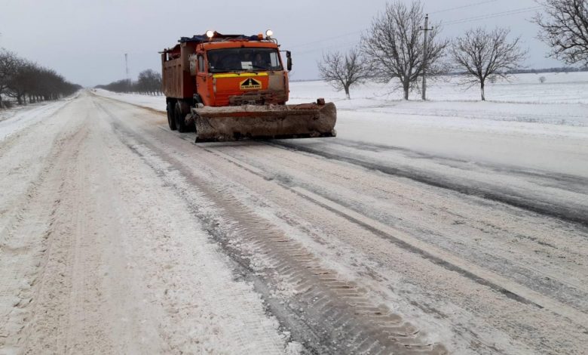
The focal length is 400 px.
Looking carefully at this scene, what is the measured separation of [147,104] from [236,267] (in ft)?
125

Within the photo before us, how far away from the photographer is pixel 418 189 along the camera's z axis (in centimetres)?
498

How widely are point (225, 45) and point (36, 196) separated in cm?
591

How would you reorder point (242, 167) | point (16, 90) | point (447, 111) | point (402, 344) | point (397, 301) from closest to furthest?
point (402, 344)
point (397, 301)
point (242, 167)
point (447, 111)
point (16, 90)

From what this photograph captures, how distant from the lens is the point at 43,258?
327cm

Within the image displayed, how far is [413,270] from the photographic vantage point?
2.87 metres

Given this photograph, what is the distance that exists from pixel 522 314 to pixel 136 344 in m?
2.18

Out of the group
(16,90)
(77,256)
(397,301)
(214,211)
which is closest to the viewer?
(397,301)

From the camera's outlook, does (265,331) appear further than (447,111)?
No

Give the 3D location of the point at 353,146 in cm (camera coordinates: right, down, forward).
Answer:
(128, -67, 862)

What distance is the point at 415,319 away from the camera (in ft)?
7.59

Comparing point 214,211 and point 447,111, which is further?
point 447,111

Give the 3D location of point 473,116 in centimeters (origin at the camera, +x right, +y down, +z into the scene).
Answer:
(795, -269, 1786)

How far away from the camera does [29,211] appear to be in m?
4.50

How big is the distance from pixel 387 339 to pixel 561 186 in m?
4.02

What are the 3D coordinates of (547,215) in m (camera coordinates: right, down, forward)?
(2.48, 0.37, 3.94)

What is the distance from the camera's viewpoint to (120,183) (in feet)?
18.3

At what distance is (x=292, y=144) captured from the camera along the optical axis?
29.8 feet

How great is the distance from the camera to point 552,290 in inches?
101

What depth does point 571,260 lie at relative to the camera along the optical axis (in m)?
2.97

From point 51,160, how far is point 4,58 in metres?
51.3

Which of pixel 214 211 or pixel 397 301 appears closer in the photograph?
pixel 397 301

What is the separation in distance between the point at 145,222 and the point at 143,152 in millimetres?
4713
